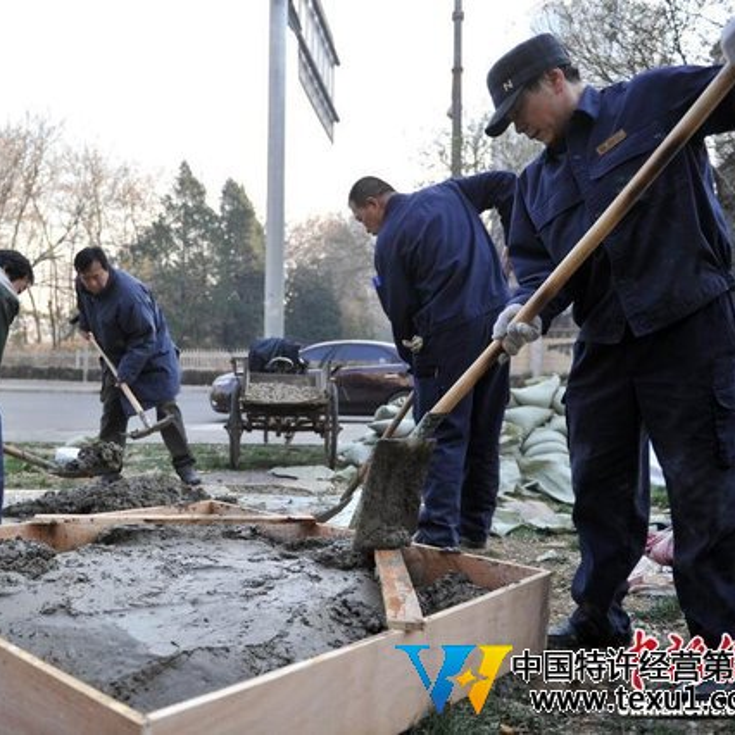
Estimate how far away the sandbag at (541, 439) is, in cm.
682.8
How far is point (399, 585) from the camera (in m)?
2.30
